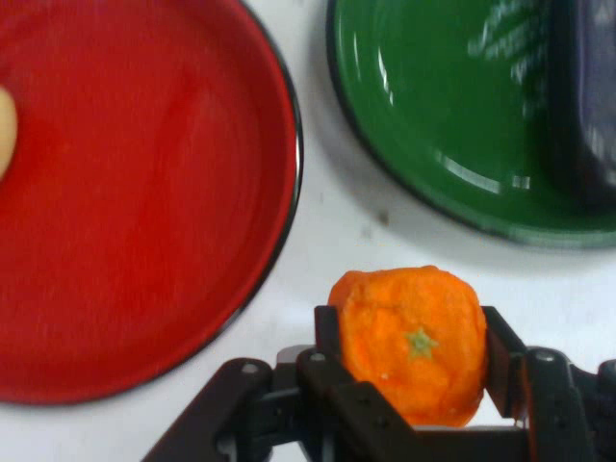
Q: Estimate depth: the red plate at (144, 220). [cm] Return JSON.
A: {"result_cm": 30.5}
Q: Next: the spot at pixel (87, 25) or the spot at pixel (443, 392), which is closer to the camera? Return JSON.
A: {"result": "spot at pixel (443, 392)"}
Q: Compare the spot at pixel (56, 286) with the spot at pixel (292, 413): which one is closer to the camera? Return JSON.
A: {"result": "spot at pixel (292, 413)"}
